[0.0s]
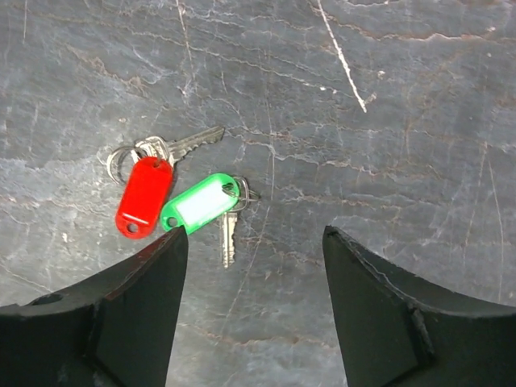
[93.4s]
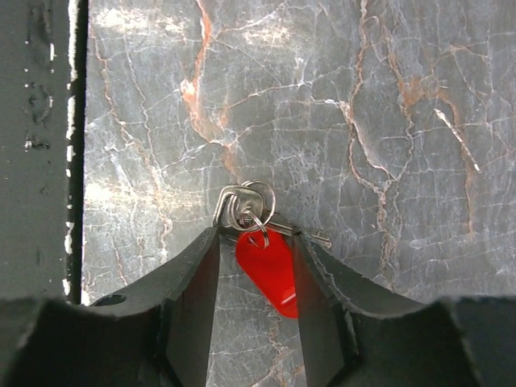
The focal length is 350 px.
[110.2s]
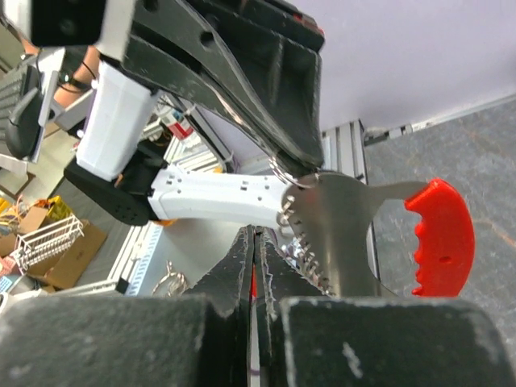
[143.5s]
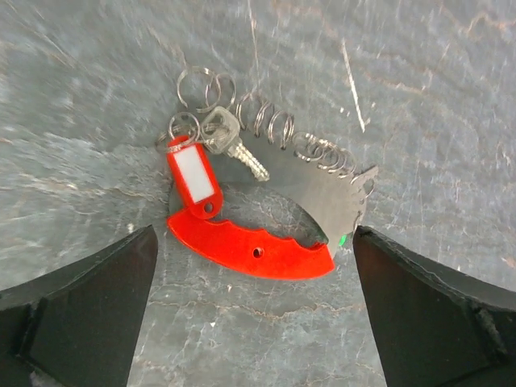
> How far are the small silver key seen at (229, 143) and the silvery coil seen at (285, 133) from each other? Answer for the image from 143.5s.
4.3 centimetres.
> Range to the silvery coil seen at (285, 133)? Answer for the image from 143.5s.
23.3 centimetres.
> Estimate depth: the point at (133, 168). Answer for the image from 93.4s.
15.1 centimetres.
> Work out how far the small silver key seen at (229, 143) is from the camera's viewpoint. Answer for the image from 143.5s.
21.3 centimetres.
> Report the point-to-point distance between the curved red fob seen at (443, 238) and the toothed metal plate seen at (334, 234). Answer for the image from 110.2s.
4.9 centimetres.
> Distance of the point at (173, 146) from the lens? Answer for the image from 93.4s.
14.9 centimetres.
